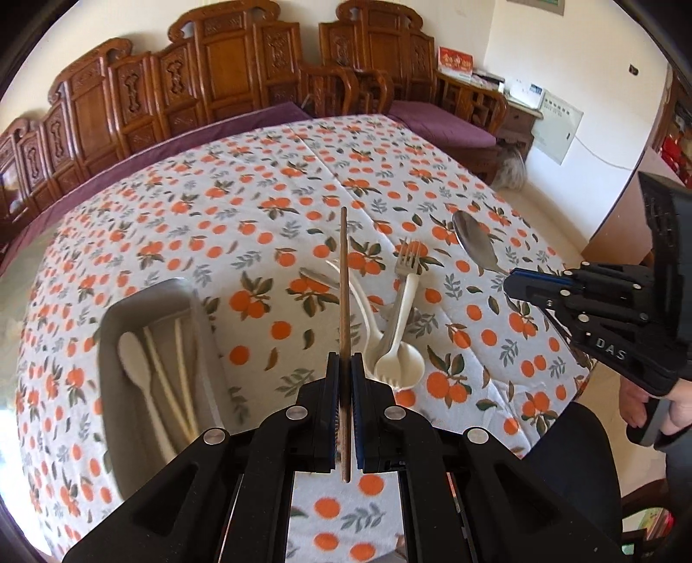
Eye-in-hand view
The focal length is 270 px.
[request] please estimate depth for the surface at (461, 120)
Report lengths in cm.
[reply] 103.6
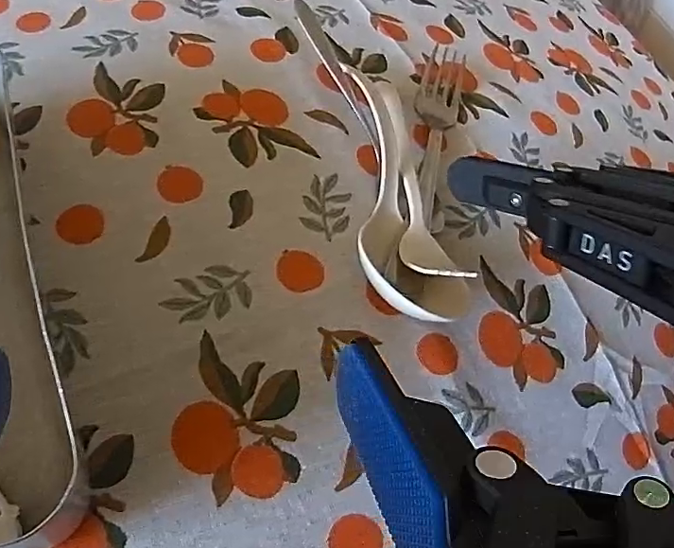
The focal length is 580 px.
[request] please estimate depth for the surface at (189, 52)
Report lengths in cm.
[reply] 30.2
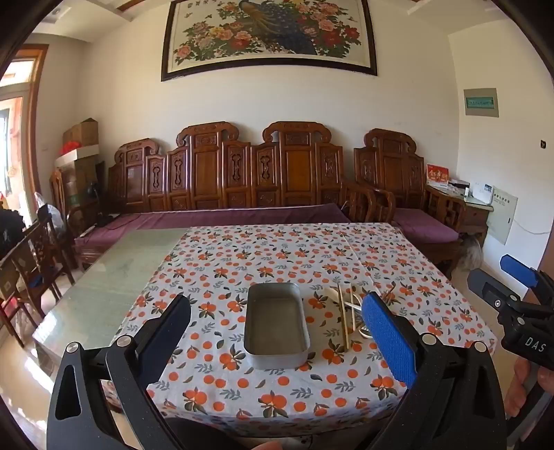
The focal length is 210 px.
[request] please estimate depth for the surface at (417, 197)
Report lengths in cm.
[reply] 155.0
